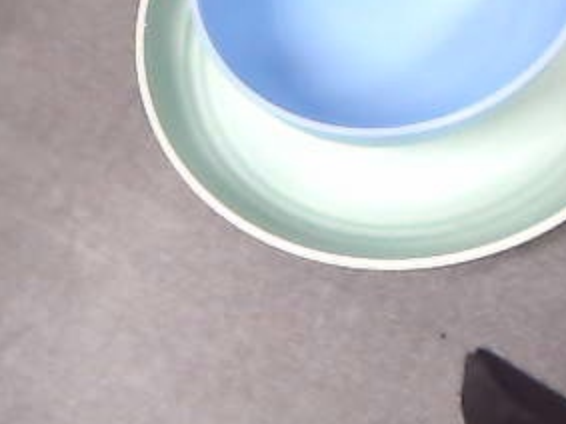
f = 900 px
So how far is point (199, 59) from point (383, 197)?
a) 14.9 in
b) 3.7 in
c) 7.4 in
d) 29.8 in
b
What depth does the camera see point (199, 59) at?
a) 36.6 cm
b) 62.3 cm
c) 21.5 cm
a
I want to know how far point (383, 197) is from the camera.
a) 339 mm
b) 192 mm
a
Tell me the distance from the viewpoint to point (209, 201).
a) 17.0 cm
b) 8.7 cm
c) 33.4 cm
c
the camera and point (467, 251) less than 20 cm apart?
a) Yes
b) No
b
